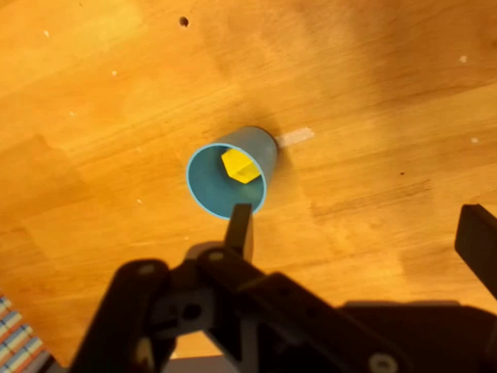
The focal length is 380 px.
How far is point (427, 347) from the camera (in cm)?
8.2
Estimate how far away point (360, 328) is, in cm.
7.5
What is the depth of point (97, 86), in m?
0.43
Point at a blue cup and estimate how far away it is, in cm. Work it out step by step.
Pixel: (216, 183)
Endpoints: (192, 195), (277, 157)
Size in the image = √((277 - 192)² + (195 - 157)²) = 93 px
Actual size ≈ 9.5 cm
Distance = focal length × actual size / size in the image = 380 × 9.5 / 93 = 38.8 cm
